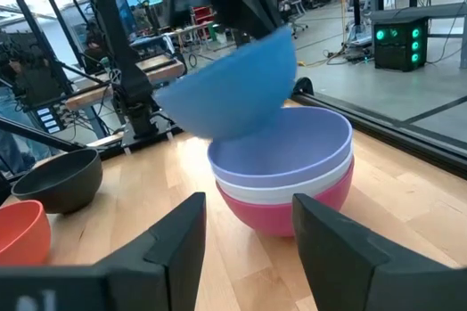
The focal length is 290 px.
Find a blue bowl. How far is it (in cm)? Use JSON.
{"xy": [224, 101], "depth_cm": 24.1}
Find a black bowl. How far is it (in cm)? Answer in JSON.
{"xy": [61, 184], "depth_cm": 45.4}
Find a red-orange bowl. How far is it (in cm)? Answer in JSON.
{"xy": [14, 223], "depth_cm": 43.0}
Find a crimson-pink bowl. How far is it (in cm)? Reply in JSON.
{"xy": [267, 218], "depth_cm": 26.1}
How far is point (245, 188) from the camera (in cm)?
25.2
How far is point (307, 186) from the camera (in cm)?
24.5
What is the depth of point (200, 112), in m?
0.25
